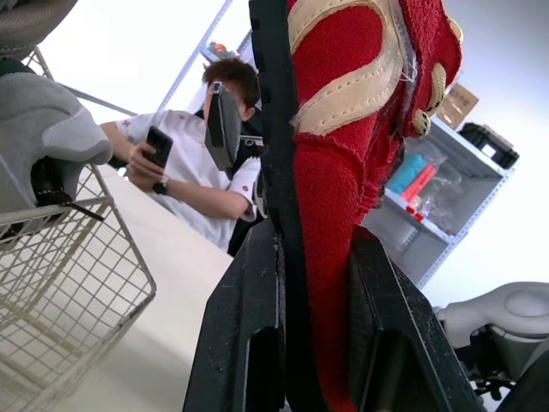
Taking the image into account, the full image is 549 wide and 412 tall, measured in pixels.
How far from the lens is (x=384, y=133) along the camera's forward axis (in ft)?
0.332

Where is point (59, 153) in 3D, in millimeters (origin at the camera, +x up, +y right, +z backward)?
(26, -109, -169)

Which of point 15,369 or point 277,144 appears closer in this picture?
point 277,144

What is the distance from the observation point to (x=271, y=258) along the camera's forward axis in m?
0.070

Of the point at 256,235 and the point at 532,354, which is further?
the point at 532,354

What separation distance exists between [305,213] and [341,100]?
0.029m

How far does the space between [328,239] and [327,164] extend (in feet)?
0.055

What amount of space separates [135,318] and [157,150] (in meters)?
0.744

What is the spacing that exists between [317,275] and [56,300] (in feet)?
1.080

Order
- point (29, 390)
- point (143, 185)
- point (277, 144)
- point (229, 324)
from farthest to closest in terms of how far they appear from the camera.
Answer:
point (143, 185), point (29, 390), point (277, 144), point (229, 324)

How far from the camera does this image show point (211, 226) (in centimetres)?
104.5

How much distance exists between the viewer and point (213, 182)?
3.464ft

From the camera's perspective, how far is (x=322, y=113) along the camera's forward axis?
8.3 centimetres

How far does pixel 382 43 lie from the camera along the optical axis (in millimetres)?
86

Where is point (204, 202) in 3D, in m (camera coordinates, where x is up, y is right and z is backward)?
(0.007, -0.212, -1.007)

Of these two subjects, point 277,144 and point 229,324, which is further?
point 277,144

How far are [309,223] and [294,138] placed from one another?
0.073ft

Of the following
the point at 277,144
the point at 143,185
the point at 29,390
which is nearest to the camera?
the point at 277,144

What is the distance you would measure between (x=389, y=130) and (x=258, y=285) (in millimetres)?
66

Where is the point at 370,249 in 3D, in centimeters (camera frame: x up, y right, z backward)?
(-1.0, 2.1, -7.4)

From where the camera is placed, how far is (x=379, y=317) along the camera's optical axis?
2.37 inches

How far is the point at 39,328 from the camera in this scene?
279 mm

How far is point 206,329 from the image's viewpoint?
61mm
